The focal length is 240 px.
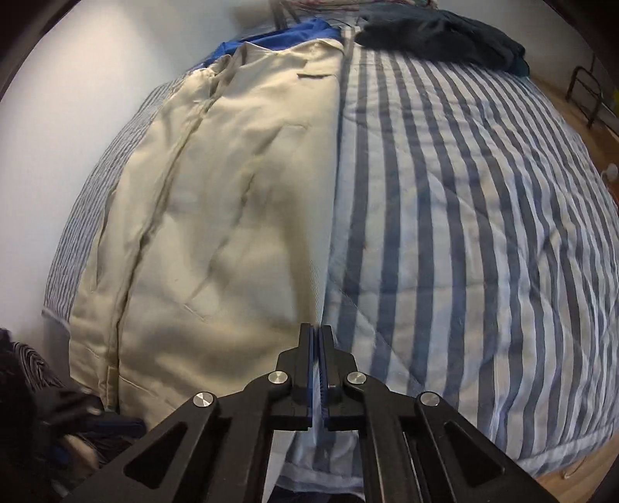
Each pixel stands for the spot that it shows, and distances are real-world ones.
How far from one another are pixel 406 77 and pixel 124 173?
0.358m

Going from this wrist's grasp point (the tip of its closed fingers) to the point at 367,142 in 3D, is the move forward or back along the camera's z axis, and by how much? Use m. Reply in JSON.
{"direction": "forward", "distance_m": 0.031}

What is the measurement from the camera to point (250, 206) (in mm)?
161

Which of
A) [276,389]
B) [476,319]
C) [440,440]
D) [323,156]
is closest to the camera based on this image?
[440,440]

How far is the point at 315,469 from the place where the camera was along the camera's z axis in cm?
9.9

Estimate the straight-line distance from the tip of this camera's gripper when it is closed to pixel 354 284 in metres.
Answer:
0.035

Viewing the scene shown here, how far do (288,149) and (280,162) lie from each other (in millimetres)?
14

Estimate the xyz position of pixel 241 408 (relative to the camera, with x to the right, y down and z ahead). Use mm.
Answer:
(-21, 43, 62)

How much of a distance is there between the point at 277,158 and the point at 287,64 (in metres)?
0.215

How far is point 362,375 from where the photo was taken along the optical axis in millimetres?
78

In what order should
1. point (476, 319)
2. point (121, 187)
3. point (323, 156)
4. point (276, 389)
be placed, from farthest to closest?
point (121, 187) > point (323, 156) > point (476, 319) > point (276, 389)

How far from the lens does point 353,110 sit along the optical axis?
7.11 inches

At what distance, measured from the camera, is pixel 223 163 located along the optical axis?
0.600 feet

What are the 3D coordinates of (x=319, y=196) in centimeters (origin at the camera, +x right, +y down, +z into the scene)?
(0.5, -4.4, 14.4)

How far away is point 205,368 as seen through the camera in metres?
0.129

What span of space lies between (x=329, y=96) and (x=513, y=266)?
21.1 cm

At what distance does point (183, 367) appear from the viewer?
13.1cm

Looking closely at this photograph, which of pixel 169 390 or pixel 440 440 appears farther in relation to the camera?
pixel 169 390

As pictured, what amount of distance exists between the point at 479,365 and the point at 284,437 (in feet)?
0.374

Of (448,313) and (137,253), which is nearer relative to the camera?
(448,313)

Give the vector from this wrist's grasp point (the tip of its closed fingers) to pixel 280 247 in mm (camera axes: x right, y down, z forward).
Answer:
(-19, -48, 12)

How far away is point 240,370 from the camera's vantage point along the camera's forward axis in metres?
0.124

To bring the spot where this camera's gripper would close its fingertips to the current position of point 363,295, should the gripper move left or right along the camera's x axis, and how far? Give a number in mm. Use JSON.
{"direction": "right", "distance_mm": 27}

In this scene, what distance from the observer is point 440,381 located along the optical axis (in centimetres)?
10.1

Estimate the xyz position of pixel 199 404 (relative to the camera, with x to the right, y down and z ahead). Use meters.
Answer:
(-0.035, 0.043, 0.060)

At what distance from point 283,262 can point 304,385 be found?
0.253 ft

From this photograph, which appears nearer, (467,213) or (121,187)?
(467,213)
